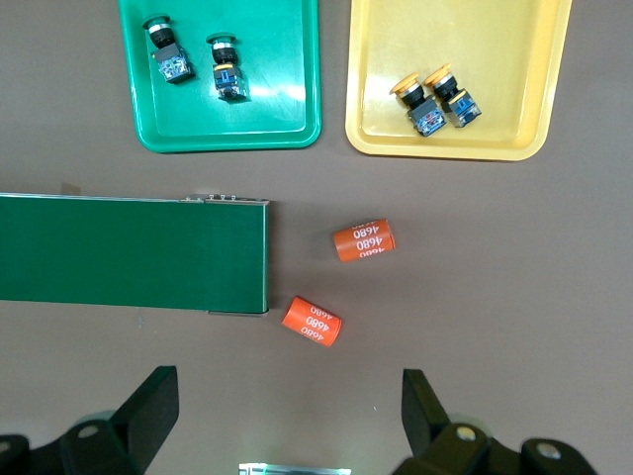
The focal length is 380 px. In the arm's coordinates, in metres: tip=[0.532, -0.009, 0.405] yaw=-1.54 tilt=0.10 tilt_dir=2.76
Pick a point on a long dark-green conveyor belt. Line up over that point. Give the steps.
Long dark-green conveyor belt: at (130, 248)
Spot straight below the gripper: (320, 220)
Gap right in the picture: about -0.255 m
Gap up in the picture: about -0.024 m
Picture right, in the arm's axes = (cos(yaw), sin(yaw)) = (cos(-1.54), sin(-1.54)) = (0.031, -1.000)
Picture up, in the arm's axes = (-sin(yaw), cos(yaw)) = (1.000, 0.031)
Move = gap right * picture right + gap up * picture up = -0.255 * (0.031, -1.000) + (-0.024) * (1.000, 0.031) = (-0.032, 0.254) m
New position = tip + move = (0.532, -0.009) + (-0.032, 0.254) = (0.500, 0.245) m
Length of the move = sqrt((-0.032)^2 + 0.254^2) = 0.256 m
Lined up before the move (within 0.02 m)? 0.256 >= 0.02, so no
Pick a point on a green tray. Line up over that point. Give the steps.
Green tray: at (278, 110)
Spot straight below the gripper: (320, 220)
Gap right in the picture: about -0.056 m
Gap up in the picture: about 0.157 m
Picture right, in the arm's axes = (cos(yaw), sin(yaw)) = (cos(-1.54), sin(-1.54)) = (0.031, -1.000)
Picture up, in the arm's axes = (-sin(yaw), cos(yaw)) = (1.000, 0.031)
Move = gap right * picture right + gap up * picture up = -0.056 * (0.031, -1.000) + 0.157 * (1.000, 0.031) = (0.155, 0.061) m
New position = tip + move = (0.532, -0.009) + (0.155, 0.061) = (0.687, 0.052) m
Length of the move = sqrt(0.155^2 + 0.061^2) = 0.167 m
Lined up before the move (within 0.02 m)? 0.167 >= 0.02, so no
